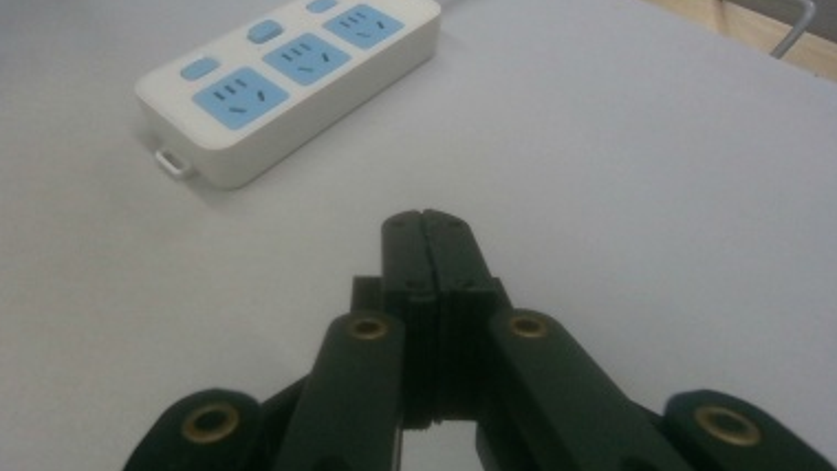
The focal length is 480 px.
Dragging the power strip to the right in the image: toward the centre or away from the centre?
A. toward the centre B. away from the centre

A

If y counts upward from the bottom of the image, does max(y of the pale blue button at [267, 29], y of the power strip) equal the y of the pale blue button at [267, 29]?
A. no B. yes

B

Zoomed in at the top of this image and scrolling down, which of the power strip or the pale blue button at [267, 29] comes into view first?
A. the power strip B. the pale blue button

B

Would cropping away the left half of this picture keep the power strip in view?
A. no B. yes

A

